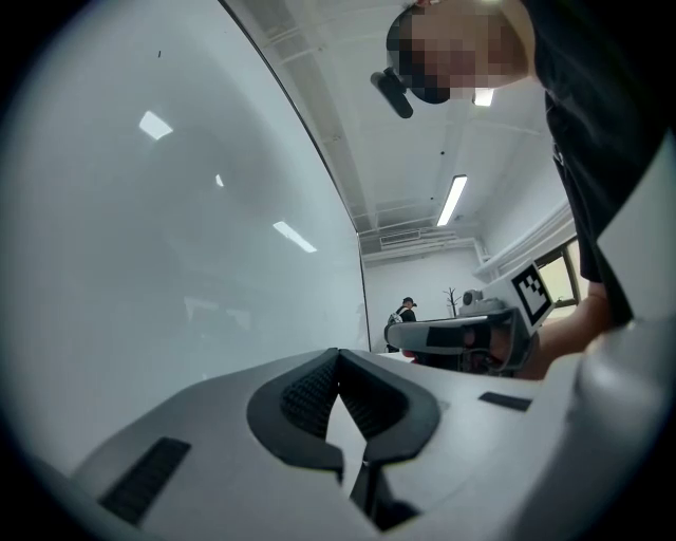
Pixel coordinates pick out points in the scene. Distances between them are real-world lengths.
Query: how far point (243, 224) from point (299, 136)
Result: 27.5 cm.
Query: how far point (314, 166) from point (267, 228)
Result: 25.6 cm.
Query: how far point (302, 287) from point (372, 243)
Result: 400.9 cm.
Query: Is point (314, 166) nearer than 10 cm to the camera or not? Reply YES or NO.
Result: NO.
Query: Depth estimate for point (267, 228), please.
Result: 17.9 cm.
Query: I'd like the distance from the camera to point (193, 256).
Result: 9.3 cm.
Query: Point (302, 287) — depth?
Result: 24.3 cm.
Query: quick q: point (372, 243) farther from cam than point (243, 224)? Reply YES or NO.
Result: YES.
